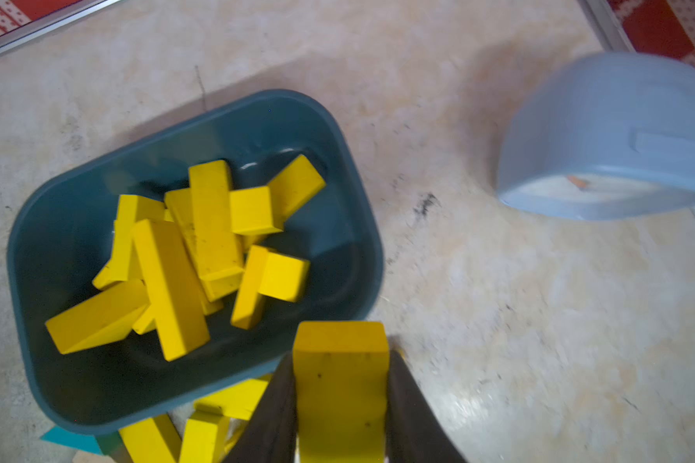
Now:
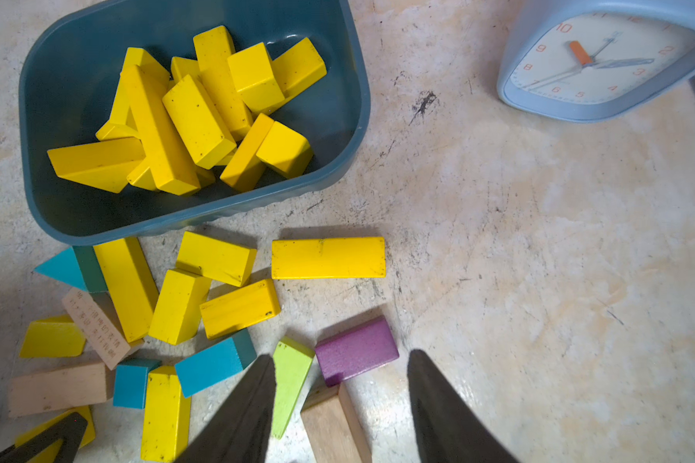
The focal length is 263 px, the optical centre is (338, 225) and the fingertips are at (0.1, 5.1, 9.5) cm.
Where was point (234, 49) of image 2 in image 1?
[231, 181]
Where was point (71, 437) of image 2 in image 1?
out of view
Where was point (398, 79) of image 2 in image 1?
[396, 182]
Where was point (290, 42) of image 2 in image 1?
[285, 158]
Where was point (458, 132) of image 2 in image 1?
[461, 232]
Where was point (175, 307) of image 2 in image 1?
[200, 458]
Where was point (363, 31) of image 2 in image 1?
[356, 137]
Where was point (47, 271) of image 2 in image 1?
[56, 441]
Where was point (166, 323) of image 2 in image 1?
out of view
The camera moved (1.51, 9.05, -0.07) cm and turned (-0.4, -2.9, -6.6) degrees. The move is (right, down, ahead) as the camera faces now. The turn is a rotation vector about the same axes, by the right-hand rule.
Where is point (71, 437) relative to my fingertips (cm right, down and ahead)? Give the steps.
Same point in image 1: out of view, so can't triangulate
Depth by eye ~ 20.3 cm
Right of the camera ~ -20.7 cm
Down from the camera ~ 15.3 cm
From the fingertips = (right, down, depth) - fingertips = (-20.7, 15.3, 20.3) - (0.1, 5.1, 9.5) = (-20.8, 10.2, 10.8) cm
If I closed now, would that point be between the fingertips? no
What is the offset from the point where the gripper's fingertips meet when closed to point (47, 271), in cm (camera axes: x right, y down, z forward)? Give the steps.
Same point in image 1: (56, 441)
Lens distortion: small, but non-square pixels can throw off triangulation
Depth by eye ~ 21.3 cm
Right of the camera ~ -23.7 cm
Down from the camera ~ 3.5 cm
From the fingertips = (right, down, depth) - fingertips = (-23.7, 3.5, 21.3) - (0.1, 5.1, 9.5) = (-23.8, -1.6, 11.8) cm
If I closed now, would that point be between the fingertips? no
